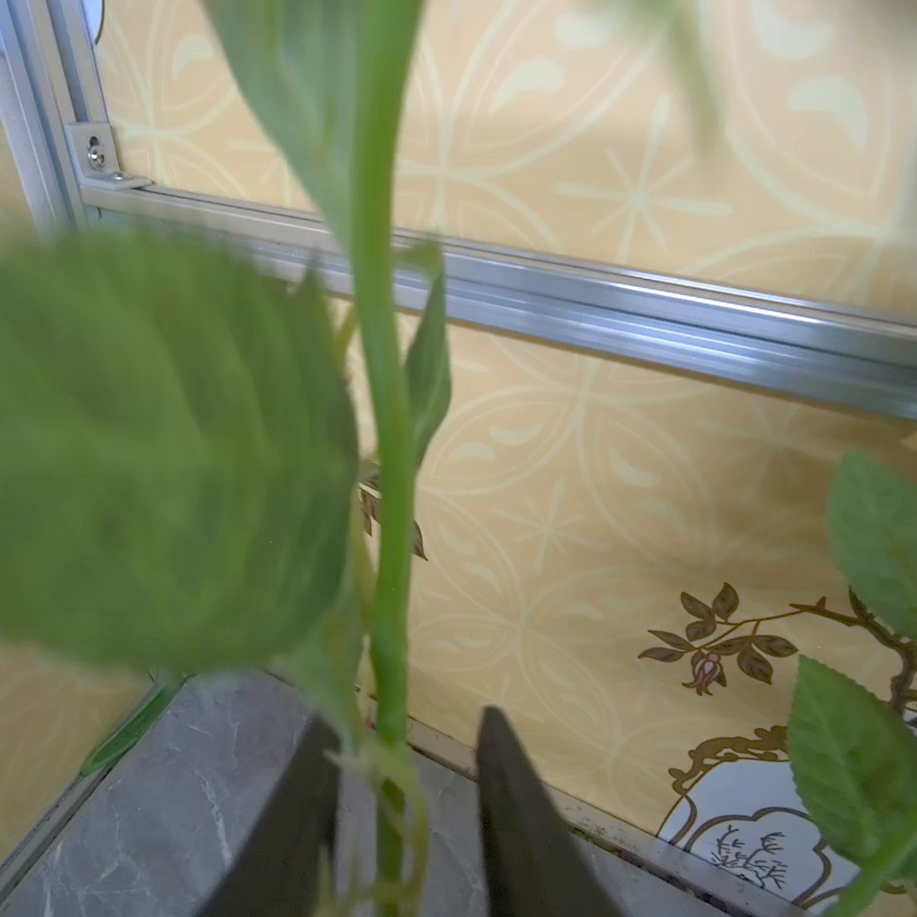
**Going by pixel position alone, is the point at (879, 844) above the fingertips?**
no

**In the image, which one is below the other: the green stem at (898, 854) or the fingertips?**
the green stem at (898, 854)

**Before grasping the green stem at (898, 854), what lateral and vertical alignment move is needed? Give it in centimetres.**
right: 13.1 cm, then down: 6.4 cm

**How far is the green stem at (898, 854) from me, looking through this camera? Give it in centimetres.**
13.5 cm

